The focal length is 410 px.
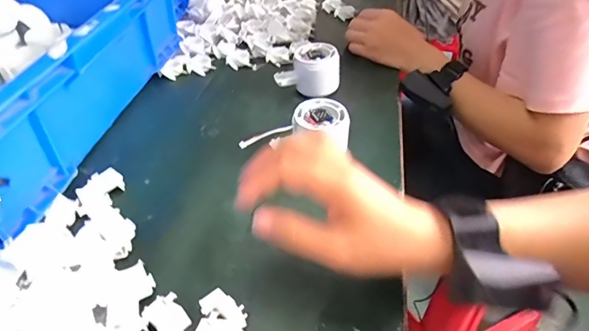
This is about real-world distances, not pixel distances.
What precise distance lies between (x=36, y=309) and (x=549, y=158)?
1.710 ft

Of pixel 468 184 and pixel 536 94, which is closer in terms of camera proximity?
pixel 536 94

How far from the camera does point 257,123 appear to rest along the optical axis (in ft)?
1.638

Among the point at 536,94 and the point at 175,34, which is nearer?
the point at 536,94

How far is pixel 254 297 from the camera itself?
325mm

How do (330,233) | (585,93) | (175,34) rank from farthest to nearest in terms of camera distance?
(175,34)
(585,93)
(330,233)

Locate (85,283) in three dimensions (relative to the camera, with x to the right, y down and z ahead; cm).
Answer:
(-15.2, 8.6, 29.8)

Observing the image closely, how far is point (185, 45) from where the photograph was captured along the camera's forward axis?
603 millimetres

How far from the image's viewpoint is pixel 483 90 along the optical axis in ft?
1.694

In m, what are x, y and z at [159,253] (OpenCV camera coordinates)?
(-0.115, 0.076, 0.351)

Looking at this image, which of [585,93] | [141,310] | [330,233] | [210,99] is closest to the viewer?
[330,233]

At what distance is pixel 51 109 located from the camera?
1.216 ft

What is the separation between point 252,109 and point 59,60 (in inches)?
8.81

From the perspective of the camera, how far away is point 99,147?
46.5 centimetres

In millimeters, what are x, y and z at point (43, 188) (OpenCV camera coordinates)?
(-237, 22, 386)

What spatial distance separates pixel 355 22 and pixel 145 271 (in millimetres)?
449

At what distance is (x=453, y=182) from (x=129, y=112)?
47.3 cm

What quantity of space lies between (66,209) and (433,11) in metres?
1.265

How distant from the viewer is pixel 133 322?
0.295m

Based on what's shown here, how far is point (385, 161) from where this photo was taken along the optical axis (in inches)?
18.08

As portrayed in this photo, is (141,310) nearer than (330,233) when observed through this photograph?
No

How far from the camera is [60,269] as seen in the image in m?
0.293

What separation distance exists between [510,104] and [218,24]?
43.3 centimetres
